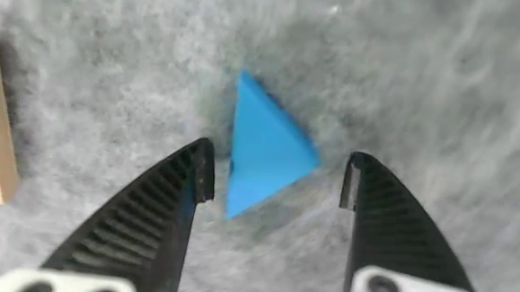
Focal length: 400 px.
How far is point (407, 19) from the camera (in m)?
0.097
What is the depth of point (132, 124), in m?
0.116
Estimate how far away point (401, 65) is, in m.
0.103
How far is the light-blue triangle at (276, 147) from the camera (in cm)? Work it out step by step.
Actual size ≈ 2.5 cm
Edge pixels: (232, 143), (318, 151)
Apparent size = √((318 - 232)² + (151 - 143)²) = 86 px
Distance = focal length · actual size / apparent size = 400 · 2.5 / 86 = 11.6 cm
